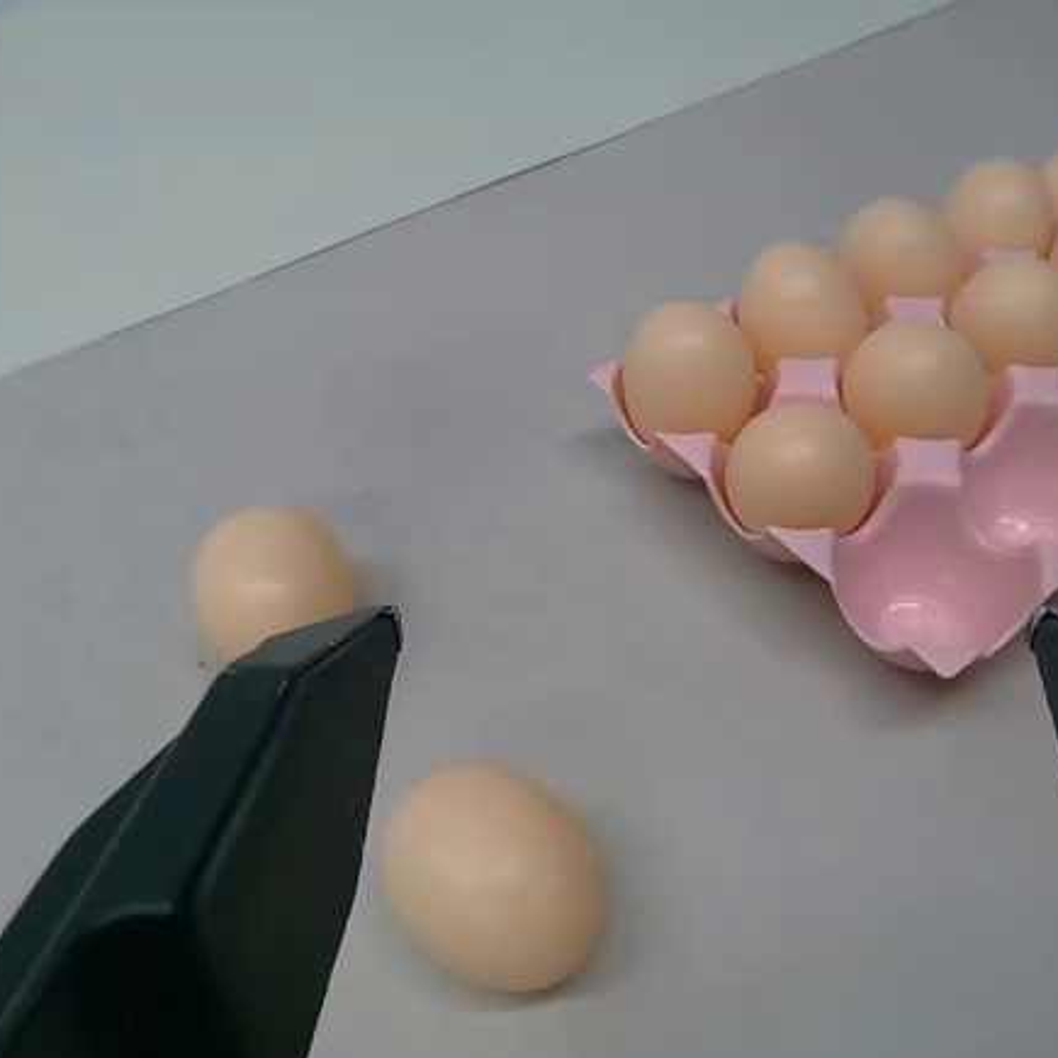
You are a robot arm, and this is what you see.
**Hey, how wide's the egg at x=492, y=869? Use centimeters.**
It's about 4.5 cm across.

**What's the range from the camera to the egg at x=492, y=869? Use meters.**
0.169 m or so.

